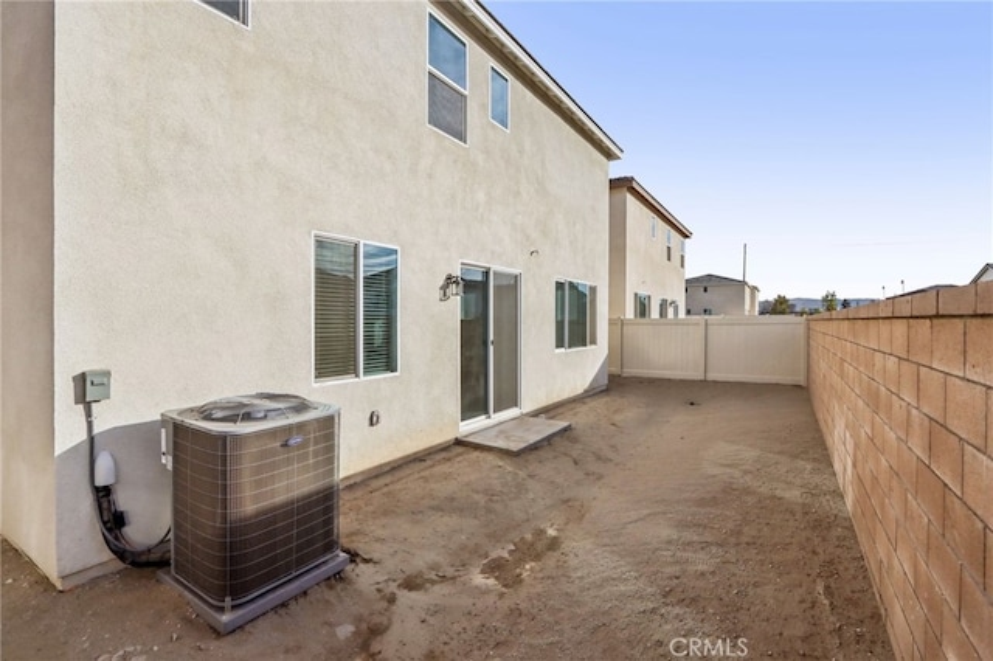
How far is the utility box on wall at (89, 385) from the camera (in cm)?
290.0
